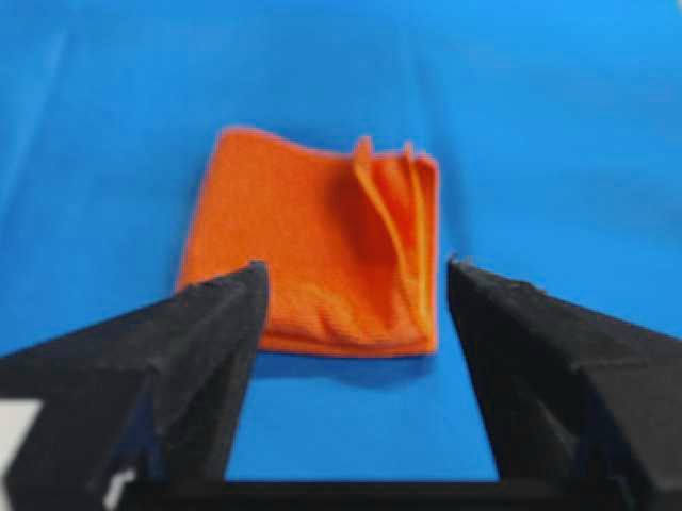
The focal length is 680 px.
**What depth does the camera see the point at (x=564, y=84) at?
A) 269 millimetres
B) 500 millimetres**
B

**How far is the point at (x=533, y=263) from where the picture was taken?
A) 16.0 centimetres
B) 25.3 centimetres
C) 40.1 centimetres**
C

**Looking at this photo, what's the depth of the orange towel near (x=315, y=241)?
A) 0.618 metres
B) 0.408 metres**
B

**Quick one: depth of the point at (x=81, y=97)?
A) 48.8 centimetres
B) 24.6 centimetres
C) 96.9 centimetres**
A

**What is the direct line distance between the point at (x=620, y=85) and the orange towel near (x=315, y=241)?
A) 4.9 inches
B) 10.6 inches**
B

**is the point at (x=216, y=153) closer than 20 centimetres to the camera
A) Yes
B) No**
B

